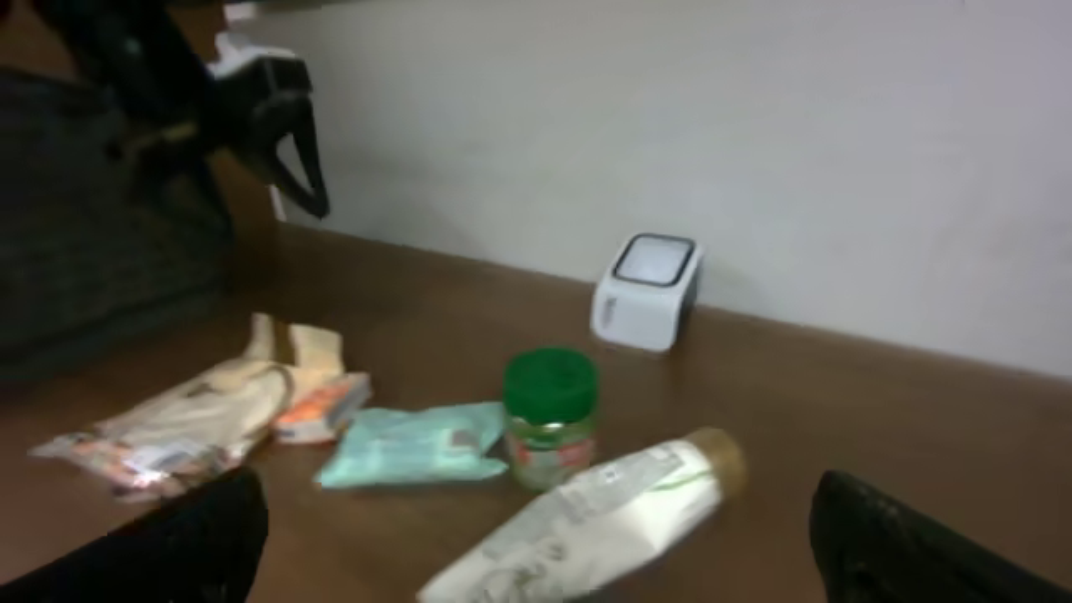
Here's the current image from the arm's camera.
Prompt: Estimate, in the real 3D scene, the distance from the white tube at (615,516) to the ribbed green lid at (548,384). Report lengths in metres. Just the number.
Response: 0.091

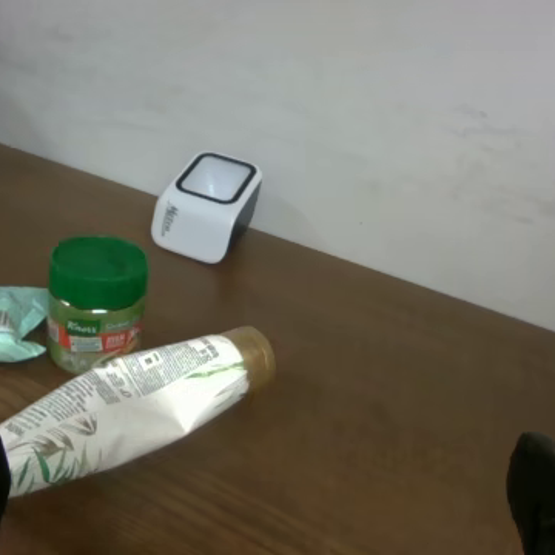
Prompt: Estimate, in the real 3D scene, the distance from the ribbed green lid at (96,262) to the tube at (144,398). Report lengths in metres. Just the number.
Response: 0.098

